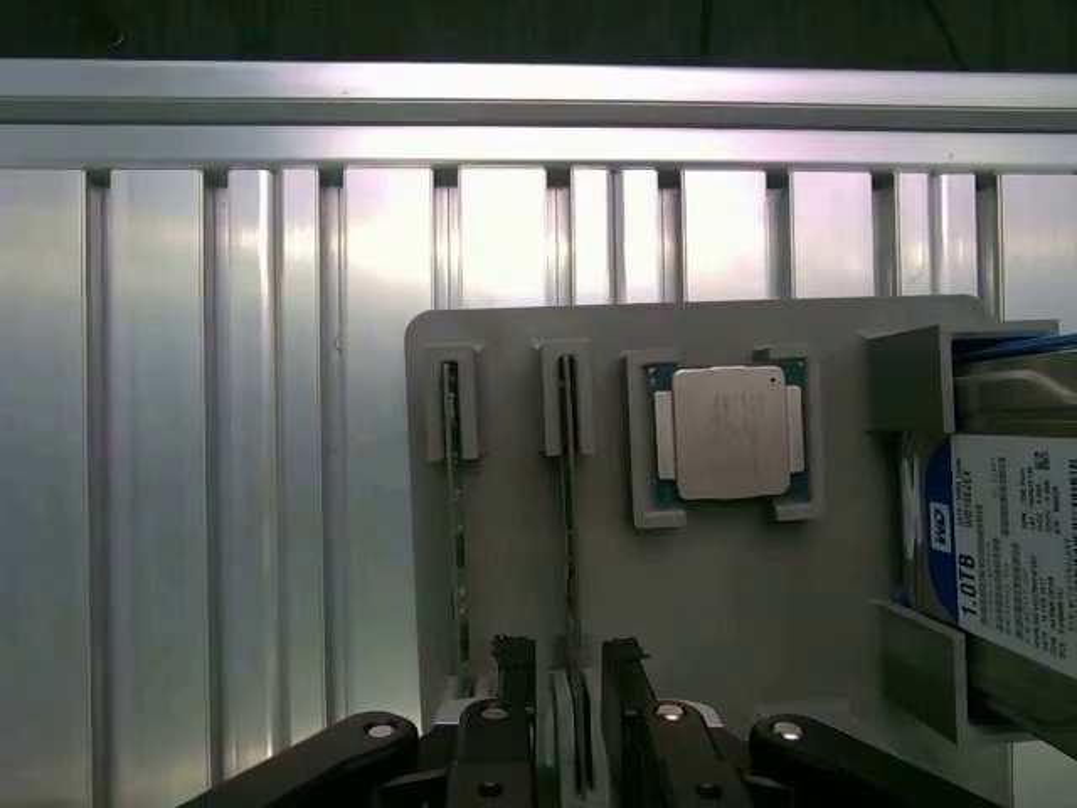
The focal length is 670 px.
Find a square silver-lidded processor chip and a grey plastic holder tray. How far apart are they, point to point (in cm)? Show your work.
Square silver-lidded processor chip: at (731, 421), depth ≈ 21.5 cm
Grey plastic holder tray: at (746, 598), depth ≈ 22.8 cm
Gap across the image ≈ 6.2 cm
Depth gap = 22.8 - 21.5 = 1.3 cm
Distance = √(gap across the image² + depth gap²) = √(6.2² + 1.3²) = 6.3 cm
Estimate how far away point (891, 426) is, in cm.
22.2
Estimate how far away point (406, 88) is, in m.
0.233
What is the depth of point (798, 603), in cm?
22.9
